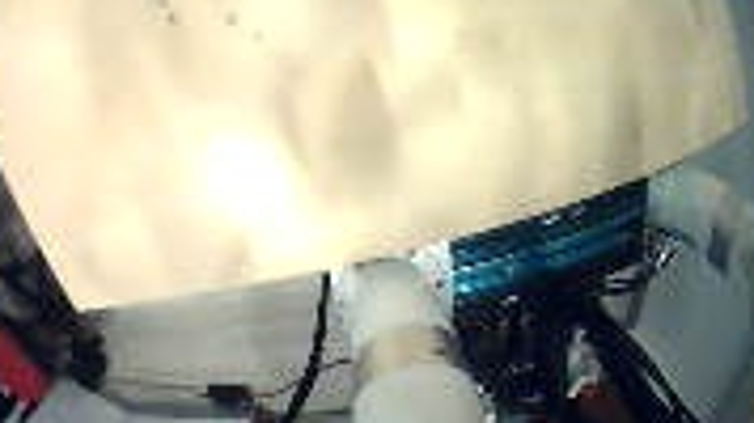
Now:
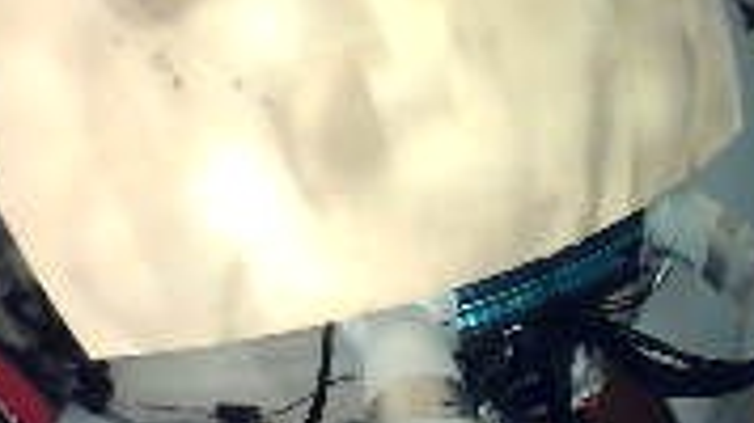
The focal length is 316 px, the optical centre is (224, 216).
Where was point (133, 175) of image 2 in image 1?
[132, 122]
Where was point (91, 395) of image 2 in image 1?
[84, 369]
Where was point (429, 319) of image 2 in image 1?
[423, 276]
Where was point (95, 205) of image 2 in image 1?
[93, 153]
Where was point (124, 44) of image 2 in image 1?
out of view
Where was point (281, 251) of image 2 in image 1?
[276, 203]
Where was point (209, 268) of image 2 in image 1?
[203, 220]
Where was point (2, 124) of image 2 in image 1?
[6, 75]
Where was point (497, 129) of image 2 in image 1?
[497, 87]
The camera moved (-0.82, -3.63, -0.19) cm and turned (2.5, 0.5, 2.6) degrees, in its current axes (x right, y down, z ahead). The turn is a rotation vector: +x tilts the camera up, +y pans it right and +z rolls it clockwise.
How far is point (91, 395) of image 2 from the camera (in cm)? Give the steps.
Match in image 1: (84, 369)
Lens distortion: too large to triangulate
Estimated depth ≈ 166.8 cm
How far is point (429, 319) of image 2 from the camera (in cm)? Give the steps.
Match in image 1: (423, 276)
Lens distortion: too large to triangulate
Estimated depth ≈ 31.2 cm
